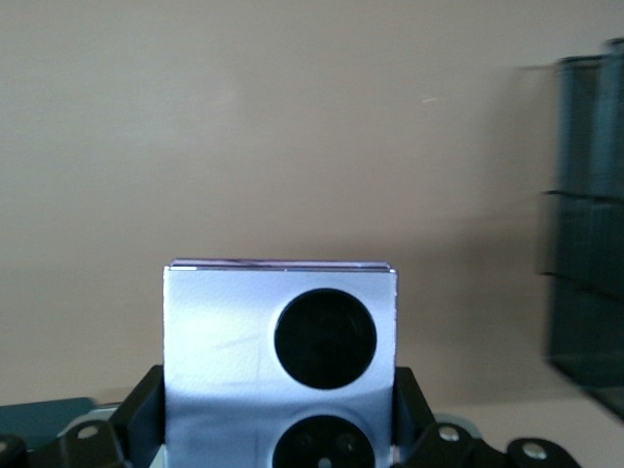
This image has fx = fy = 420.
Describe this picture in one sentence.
A pale, silvery phone-like device with large round black lenses stands between black gripper parts in front of a plain beige background, with a dark mesh basket at the right.
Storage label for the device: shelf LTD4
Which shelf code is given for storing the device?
Shelf LTD4
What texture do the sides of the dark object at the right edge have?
Its sides look like a fine see-through mesh.
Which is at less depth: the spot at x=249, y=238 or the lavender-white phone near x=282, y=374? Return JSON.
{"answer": "lavender-white phone near x=282, y=374"}
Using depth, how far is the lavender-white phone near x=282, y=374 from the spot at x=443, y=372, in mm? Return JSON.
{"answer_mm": 384}
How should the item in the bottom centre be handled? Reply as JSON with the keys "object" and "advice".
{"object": "pale phone-like device", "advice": "Grip it gently by its side edges and avoid pressing on or scratching the round lenses."}
